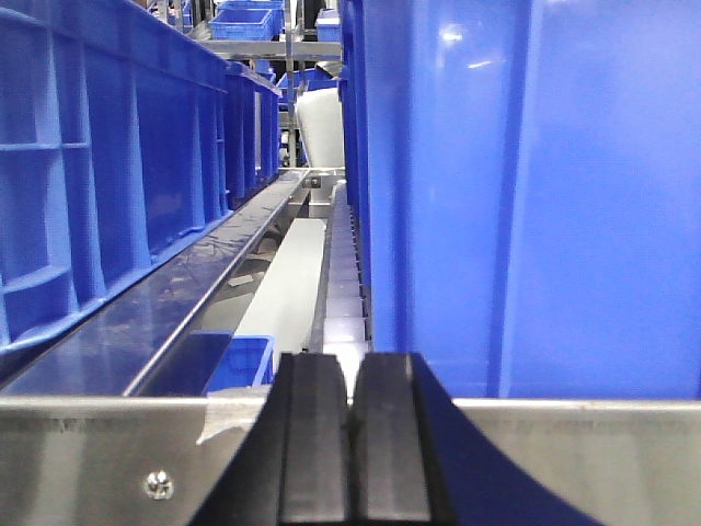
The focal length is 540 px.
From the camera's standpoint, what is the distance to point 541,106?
175mm

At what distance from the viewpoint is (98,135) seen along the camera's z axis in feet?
0.880

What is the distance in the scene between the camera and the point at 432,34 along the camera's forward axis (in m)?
0.172

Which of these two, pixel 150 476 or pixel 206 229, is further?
pixel 206 229

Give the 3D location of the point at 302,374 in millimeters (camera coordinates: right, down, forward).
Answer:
(-9, 24, 98)

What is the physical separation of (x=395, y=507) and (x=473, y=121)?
13.5 cm

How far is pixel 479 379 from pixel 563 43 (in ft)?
0.389

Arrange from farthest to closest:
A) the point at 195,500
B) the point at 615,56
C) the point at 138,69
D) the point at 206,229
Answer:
the point at 206,229, the point at 138,69, the point at 195,500, the point at 615,56

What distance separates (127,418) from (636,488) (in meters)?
0.182

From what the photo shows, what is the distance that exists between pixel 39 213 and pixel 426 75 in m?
0.171

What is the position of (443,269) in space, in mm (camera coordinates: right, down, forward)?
(32, 9, 193)

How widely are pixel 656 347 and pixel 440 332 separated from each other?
7.6 cm

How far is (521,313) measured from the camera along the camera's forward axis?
193mm

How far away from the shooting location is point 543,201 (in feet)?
0.599

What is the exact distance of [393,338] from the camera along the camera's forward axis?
0.692ft

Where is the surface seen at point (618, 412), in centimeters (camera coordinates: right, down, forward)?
(9.1, 5.8, 18.8)

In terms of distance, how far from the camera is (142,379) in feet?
0.717

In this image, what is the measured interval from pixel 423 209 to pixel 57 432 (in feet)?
0.505

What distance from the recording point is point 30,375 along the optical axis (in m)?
0.212

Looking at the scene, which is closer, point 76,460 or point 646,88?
point 646,88

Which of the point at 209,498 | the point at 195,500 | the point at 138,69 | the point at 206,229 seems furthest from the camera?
the point at 206,229

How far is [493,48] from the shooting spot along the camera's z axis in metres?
0.173
